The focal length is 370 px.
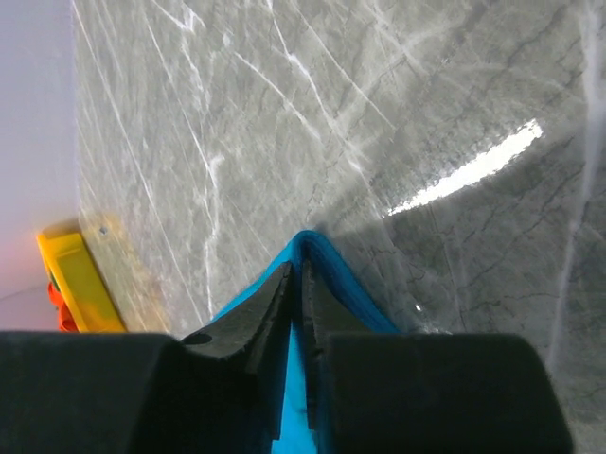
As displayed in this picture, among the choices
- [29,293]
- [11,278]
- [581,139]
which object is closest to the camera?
[581,139]

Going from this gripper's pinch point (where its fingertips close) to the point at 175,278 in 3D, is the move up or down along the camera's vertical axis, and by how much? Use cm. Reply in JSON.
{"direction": "down", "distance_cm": 2.7}

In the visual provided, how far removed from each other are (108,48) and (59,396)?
29.4cm

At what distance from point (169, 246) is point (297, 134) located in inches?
8.00

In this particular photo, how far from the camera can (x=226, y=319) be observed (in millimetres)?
89

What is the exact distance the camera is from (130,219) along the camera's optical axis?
0.368 m

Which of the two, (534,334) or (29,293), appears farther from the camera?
(29,293)

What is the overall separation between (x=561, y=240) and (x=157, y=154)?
240 mm

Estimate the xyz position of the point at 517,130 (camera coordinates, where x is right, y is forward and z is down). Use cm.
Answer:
(4.7, 8.4, -2.2)

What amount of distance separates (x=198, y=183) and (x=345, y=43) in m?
0.137

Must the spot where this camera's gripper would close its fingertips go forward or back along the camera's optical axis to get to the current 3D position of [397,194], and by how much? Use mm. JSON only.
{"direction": "back", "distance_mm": 34}

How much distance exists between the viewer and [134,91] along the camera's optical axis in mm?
248

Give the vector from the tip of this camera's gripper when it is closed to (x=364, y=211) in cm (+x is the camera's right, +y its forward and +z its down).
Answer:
(2.4, -2.1, -2.3)

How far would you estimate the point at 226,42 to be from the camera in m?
0.155

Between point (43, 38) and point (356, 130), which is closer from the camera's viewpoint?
point (356, 130)

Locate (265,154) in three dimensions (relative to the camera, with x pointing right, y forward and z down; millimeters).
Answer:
(-19, 161, -30)

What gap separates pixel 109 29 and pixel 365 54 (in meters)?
0.221

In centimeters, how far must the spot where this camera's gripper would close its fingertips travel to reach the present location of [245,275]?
7.3

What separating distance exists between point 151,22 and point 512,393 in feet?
0.761

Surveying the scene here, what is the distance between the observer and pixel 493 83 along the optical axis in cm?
8.5

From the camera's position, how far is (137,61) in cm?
22.9

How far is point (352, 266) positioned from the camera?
142mm

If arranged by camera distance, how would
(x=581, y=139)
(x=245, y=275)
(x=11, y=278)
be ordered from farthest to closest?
(x=11, y=278)
(x=245, y=275)
(x=581, y=139)

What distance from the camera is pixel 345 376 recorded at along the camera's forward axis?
0.104 feet

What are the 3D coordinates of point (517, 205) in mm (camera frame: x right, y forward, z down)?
(50, 90, -5)

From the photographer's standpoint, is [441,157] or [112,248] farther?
[112,248]

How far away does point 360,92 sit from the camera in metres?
0.113
